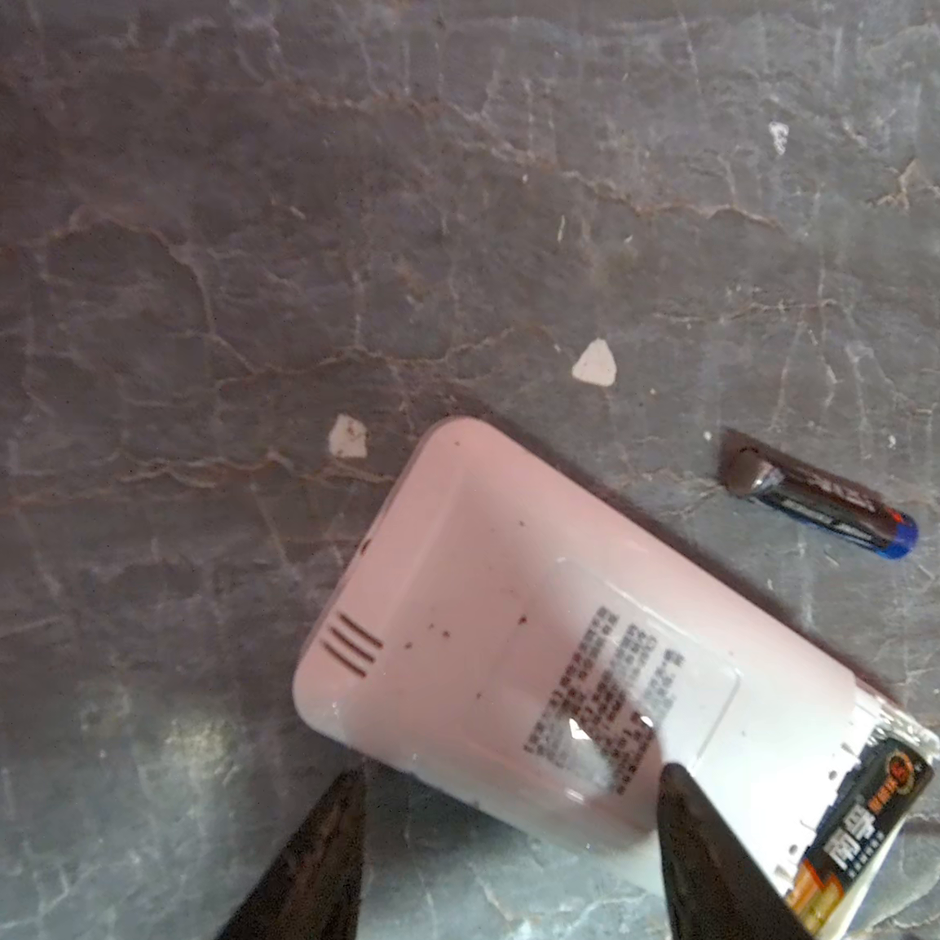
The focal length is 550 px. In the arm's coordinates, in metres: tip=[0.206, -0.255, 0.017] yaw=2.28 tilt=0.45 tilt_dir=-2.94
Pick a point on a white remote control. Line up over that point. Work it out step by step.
White remote control: at (538, 611)
Spot straight below the gripper: (505, 804)
Offset right in the picture ≈ 0.005 m
Offset up in the picture ≈ 0.032 m
Picture right, in the arm's axes = (cos(yaw), sin(yaw)) = (cos(2.28), sin(2.28)) = (-0.651, 0.759)
Picture up, in the arm's axes = (-sin(yaw), cos(yaw)) = (-0.759, -0.651)
Move = offset right · picture right + offset up · picture up = 0.005 · (-0.651, 0.759) + 0.032 · (-0.759, -0.651) = (-0.028, -0.017) m
Target = tip + move = (0.206, -0.255) + (-0.028, -0.017) = (0.178, -0.272) m
Distance to move = √((-0.028)² + (-0.017)²) = 0.033 m
Already lined up (within 0.02 m)? 0.033 ≥ 0.02, so no
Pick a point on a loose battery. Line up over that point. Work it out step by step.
Loose battery: at (821, 505)
Spot straight below the gripper: (505, 804)
Offset right in the picture ≈ 0.065 m
Offset up in the picture ≈ 0.045 m
Picture right, in the arm's axes = (cos(yaw), sin(yaw)) = (cos(2.28), sin(2.28)) = (-0.651, 0.759)
Picture up, in the arm's axes = (-sin(yaw), cos(yaw)) = (-0.759, -0.651)
Move = offset right · picture right + offset up · picture up = 0.065 · (-0.651, 0.759) + 0.045 · (-0.759, -0.651) = (-0.076, 0.020) m
Target = tip + move = (0.206, -0.255) + (-0.076, 0.020) = (0.130, -0.235) m
Distance to move = √((-0.076)² + 0.020²) = 0.079 m
Already lined up (within 0.02 m)? 0.079 ≥ 0.02, so no
